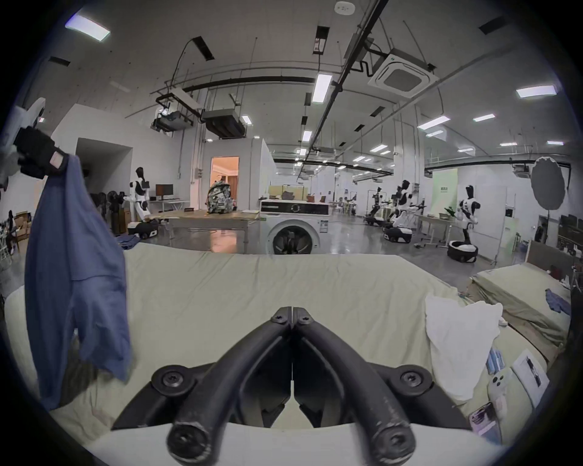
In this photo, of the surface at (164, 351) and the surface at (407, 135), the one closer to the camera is the surface at (164, 351).
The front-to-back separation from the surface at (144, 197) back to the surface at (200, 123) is 6 feet.
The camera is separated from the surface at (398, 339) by 1 foot.
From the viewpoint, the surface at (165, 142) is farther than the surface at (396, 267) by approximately 11 feet.
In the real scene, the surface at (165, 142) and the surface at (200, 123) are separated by 5 feet, point to point.
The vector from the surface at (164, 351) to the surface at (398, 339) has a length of 2 feet.
